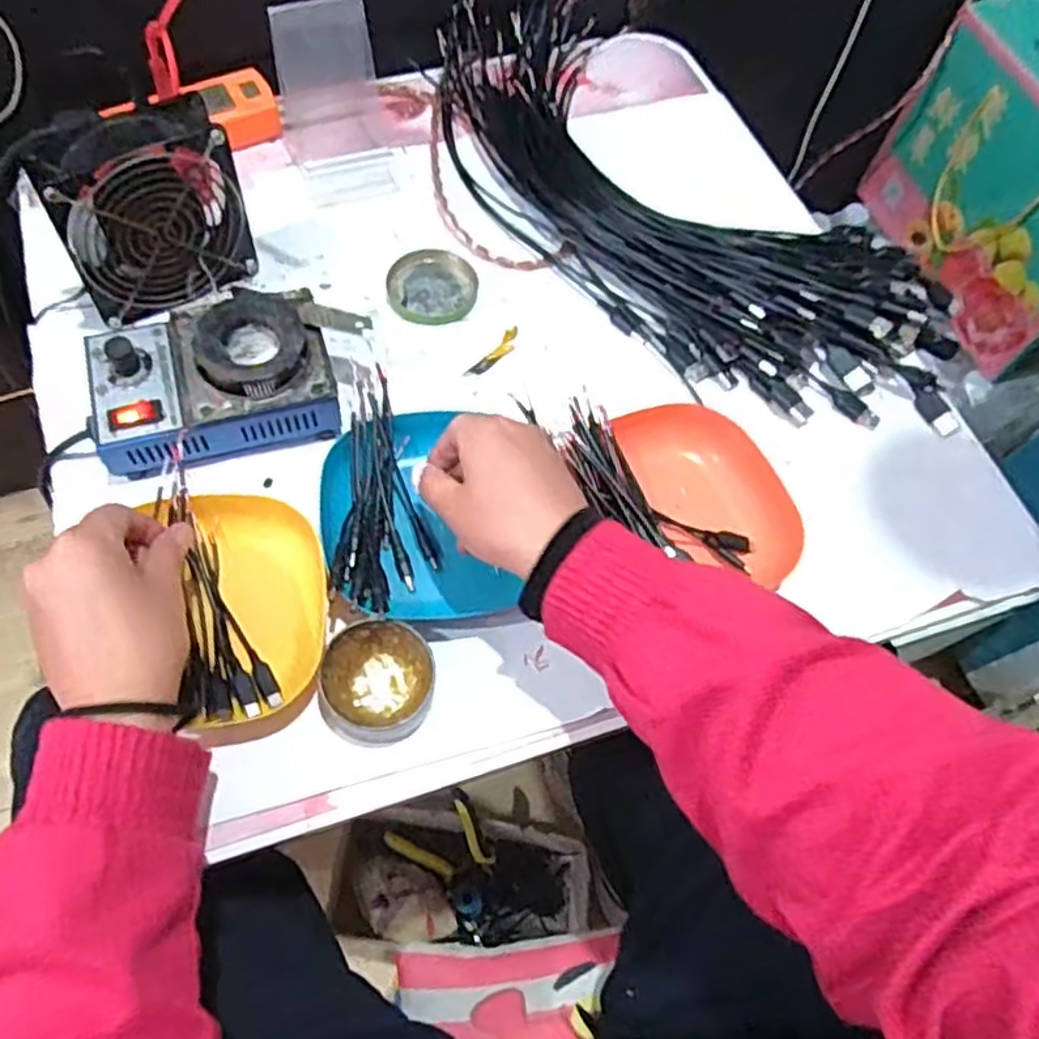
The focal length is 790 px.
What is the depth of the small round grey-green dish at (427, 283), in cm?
58.3
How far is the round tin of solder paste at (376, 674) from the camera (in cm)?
44.3
